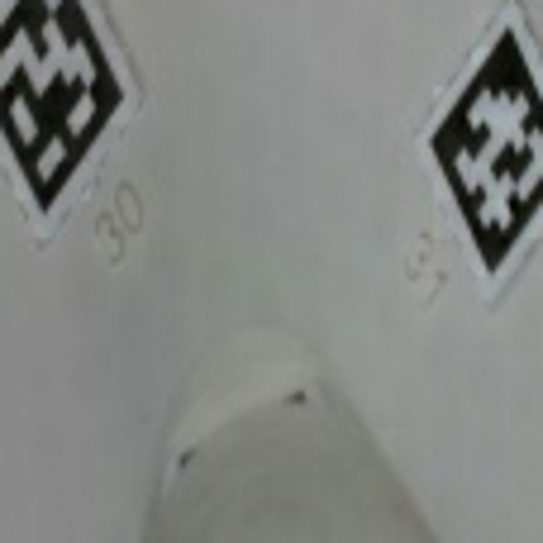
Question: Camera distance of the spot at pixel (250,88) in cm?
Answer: 14.4 centimeters

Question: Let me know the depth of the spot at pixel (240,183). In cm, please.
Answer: 14.5 centimeters

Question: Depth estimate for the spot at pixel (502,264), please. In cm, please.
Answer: 15.0 centimeters

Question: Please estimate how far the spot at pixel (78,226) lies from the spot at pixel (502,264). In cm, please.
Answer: 8.3 centimeters

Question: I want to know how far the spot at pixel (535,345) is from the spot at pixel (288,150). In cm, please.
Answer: 5.4 centimeters

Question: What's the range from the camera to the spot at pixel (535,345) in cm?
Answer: 15.1 centimeters

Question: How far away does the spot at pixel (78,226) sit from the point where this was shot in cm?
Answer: 14.2 centimeters

